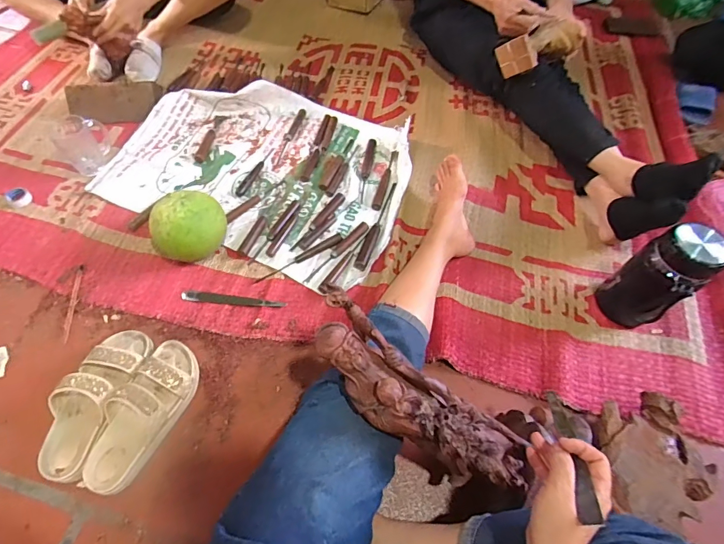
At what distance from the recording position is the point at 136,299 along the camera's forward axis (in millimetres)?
744

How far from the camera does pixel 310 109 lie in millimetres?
1018

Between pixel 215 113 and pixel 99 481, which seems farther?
pixel 215 113

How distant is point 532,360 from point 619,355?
0.161m

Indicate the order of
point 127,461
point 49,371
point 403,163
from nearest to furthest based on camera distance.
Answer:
point 127,461 → point 49,371 → point 403,163

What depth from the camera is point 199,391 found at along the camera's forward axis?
67.2 centimetres

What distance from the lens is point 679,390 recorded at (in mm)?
734

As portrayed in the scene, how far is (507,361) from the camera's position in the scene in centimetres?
74.4

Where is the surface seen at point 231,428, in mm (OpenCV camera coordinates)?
(-207, 246, 648)

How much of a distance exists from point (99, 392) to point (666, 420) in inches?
32.65

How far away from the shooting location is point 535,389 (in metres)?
0.709

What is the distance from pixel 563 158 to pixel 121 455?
3.320 feet

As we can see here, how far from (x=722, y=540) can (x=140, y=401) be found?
2.826 ft

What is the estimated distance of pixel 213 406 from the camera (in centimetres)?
66.2

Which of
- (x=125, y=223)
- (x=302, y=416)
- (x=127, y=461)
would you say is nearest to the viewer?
(x=302, y=416)

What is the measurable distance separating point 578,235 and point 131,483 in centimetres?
92.8

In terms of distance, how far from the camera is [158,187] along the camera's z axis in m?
0.877

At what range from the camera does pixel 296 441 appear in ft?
1.659

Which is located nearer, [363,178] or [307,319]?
[307,319]

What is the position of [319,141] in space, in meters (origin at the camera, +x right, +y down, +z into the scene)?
(-0.105, -0.316, 0.975)

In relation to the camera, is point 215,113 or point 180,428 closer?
point 180,428

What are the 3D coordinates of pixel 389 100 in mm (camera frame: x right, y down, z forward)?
(72, -460, 1084)

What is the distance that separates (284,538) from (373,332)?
237 mm
